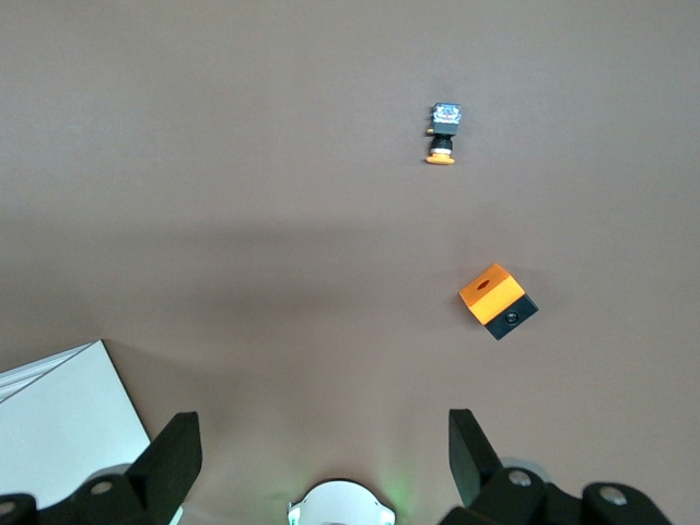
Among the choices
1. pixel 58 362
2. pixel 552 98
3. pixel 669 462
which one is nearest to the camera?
pixel 552 98

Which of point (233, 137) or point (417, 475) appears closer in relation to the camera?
point (233, 137)

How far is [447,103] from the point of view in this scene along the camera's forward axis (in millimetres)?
581

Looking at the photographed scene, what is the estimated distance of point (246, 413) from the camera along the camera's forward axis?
2.337ft

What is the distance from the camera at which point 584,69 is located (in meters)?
0.561

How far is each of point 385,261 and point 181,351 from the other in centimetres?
36.6

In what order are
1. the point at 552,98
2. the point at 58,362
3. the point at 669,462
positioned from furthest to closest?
the point at 669,462 → the point at 58,362 → the point at 552,98

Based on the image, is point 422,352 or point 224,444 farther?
point 224,444

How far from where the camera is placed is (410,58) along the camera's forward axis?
57.0 centimetres

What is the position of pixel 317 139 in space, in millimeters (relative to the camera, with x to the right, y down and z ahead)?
(-50, -178, 602)

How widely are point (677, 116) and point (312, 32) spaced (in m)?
0.507

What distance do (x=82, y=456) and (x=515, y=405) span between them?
25.48 inches

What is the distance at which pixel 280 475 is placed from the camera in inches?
29.07

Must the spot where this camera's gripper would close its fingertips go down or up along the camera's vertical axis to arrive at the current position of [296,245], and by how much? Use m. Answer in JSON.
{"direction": "up", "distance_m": 0.088}

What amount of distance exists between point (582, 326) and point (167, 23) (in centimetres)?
74.4

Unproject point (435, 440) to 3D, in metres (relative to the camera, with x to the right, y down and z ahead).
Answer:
(0.139, 0.294, 0.705)

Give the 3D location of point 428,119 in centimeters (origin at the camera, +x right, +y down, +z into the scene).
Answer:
(10.5, -20.1, 58.8)

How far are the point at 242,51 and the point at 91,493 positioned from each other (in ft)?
1.964

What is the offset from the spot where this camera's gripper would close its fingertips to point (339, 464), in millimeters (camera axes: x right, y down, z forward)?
(-12, 285, 563)

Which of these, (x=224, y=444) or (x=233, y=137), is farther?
(x=224, y=444)

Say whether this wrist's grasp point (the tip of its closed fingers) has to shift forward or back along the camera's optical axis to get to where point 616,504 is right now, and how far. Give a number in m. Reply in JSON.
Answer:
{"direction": "back", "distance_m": 0.072}

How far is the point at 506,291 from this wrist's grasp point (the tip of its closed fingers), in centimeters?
45.7

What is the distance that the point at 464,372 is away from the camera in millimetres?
673

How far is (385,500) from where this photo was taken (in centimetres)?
73.9

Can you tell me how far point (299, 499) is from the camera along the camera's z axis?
74.8 cm

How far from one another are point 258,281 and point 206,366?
176mm

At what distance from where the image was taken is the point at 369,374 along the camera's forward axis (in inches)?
26.89
